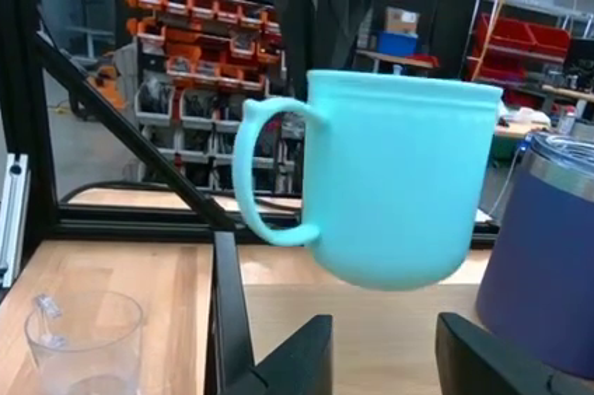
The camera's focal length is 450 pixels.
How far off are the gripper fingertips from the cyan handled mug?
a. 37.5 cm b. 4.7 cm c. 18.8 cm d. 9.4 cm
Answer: d. 9.4 cm
